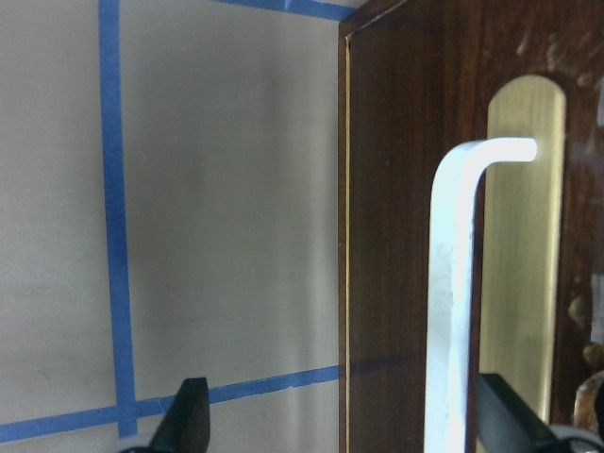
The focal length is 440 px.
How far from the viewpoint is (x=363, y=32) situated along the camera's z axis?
25.6cm

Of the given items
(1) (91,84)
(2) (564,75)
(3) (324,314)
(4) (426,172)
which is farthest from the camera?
(3) (324,314)

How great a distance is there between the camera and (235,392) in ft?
0.911

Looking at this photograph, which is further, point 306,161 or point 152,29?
point 306,161

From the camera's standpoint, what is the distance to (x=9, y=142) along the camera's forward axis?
0.219 metres

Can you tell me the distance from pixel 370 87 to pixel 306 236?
0.100 metres

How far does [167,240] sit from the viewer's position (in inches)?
9.97

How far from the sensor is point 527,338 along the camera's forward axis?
0.147 meters

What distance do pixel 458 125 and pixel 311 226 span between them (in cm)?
12.8

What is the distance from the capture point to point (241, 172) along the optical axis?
0.874ft

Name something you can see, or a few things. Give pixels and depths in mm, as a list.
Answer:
- white handle (452, 301): 137 mm

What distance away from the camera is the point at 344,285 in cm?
28.9

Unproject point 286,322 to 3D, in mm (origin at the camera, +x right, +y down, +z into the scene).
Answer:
(-12, 62, 287)

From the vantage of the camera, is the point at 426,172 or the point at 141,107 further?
the point at 141,107

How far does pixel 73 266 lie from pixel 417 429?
201mm

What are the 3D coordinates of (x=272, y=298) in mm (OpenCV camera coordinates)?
(-21, 45, 282)

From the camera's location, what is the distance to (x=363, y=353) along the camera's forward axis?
0.274 metres

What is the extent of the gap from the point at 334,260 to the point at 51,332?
0.563 feet
